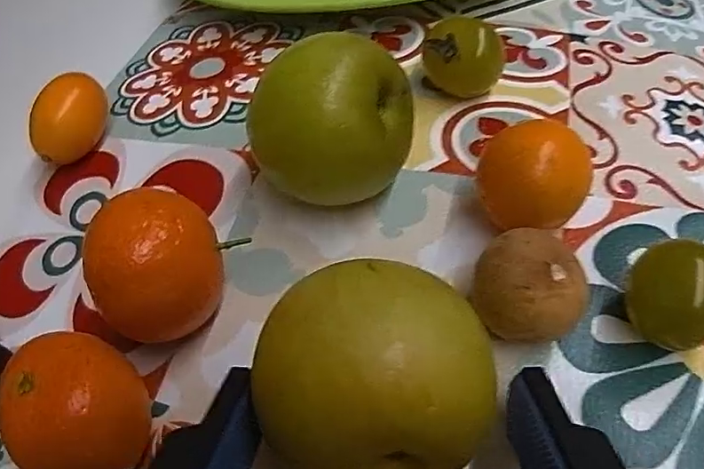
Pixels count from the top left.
**Question:** Knock the kiwi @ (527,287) into the green apple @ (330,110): which way does the green apple go on camera, right or left?
**Answer:** left

**Question:** Which way would a fan aimed from the green apple at the orange @ (74,407) push the air, right or left as seen by the camera?
**Answer:** left

**Question:** If this photo were mirrored left-to-right, would the orange @ (74,407) then appear to the left of the kiwi?
**Answer:** no

**Question:** If y coordinates were measured upward from the bottom edge of the photo, which of the kiwi or the green apple would have the smaller y?
**Answer:** the kiwi

